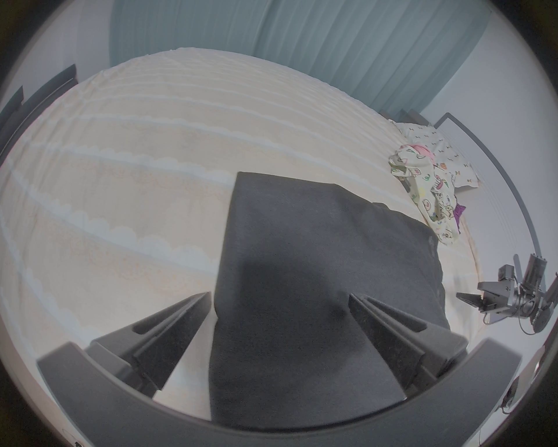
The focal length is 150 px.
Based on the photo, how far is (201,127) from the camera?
0.513 feet

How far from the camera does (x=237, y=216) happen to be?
0.349 feet

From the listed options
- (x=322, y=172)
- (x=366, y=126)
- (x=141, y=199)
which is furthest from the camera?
(x=366, y=126)

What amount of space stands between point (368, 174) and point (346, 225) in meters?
0.174

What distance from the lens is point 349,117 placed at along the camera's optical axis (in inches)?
15.63

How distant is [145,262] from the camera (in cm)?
8.0

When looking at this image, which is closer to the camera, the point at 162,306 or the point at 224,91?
the point at 162,306

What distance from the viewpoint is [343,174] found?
0.204m

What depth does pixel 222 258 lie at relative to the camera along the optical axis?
99 millimetres

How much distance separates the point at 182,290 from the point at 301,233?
9.0cm

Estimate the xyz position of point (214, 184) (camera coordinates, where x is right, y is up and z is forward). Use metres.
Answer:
(-0.056, 0.034, 0.126)

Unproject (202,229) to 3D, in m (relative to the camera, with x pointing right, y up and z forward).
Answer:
(-0.056, -0.005, 0.104)

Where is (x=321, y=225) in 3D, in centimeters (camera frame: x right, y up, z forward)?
(3.4, -0.1, 11.7)

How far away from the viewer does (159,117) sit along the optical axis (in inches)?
5.65

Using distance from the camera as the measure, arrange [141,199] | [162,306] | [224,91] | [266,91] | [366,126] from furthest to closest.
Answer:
[366,126] → [266,91] → [224,91] → [141,199] → [162,306]

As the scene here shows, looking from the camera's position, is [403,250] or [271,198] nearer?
[271,198]

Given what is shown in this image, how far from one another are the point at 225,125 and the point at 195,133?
4.4cm

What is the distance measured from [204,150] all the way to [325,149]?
177 millimetres

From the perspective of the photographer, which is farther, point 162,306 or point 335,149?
point 335,149

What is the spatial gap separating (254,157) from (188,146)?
74mm

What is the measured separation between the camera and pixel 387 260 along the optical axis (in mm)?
128

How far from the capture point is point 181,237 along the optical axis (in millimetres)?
97

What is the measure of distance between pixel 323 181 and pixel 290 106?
221 mm
